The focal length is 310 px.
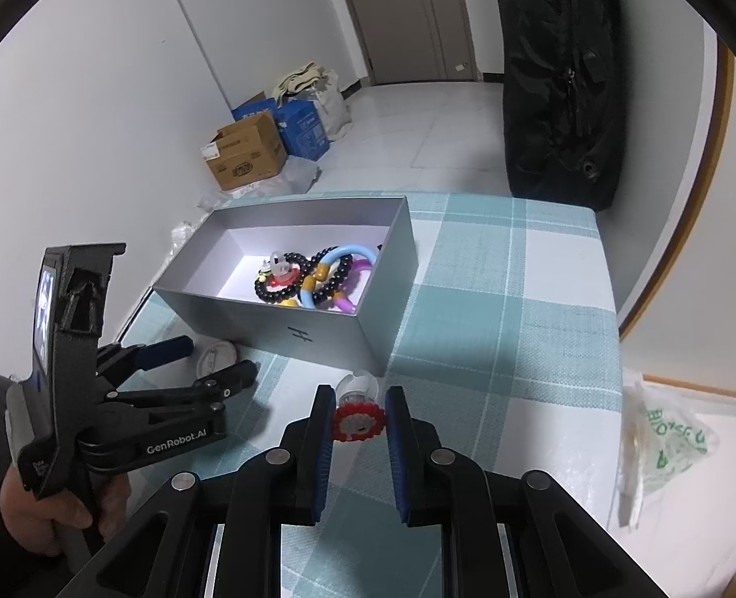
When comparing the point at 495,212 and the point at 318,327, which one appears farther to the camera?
the point at 495,212

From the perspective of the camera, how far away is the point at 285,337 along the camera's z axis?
185mm

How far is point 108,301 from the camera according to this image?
80.7 centimetres

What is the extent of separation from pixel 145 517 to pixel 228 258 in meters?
0.268

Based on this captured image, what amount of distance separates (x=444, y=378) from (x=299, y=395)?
0.300 ft

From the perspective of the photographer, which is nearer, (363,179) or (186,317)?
(186,317)

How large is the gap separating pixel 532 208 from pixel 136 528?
31.6cm

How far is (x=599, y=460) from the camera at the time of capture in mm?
118

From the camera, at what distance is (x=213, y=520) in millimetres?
58

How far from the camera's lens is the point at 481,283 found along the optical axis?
0.698 feet

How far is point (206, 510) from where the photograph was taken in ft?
0.187

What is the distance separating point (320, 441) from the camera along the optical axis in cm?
8.3

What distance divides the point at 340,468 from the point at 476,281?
153 millimetres

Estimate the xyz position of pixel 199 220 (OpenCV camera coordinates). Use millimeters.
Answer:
(-677, -325, 1115)

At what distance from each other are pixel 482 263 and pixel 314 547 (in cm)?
21.7

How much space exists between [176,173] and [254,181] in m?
0.319

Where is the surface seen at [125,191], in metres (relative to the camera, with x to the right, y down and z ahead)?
(-0.823, -0.381, 0.797)

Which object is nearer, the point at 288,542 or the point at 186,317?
the point at 288,542

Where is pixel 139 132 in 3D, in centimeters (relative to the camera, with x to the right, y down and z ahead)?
(-79.3, -60.2, 77.3)

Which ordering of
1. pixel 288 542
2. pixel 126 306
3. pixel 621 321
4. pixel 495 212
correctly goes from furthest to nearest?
pixel 126 306
pixel 621 321
pixel 495 212
pixel 288 542

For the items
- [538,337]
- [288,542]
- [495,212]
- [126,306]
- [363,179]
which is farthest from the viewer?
[363,179]

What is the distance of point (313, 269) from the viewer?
0.809ft

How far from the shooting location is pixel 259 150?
0.998 m
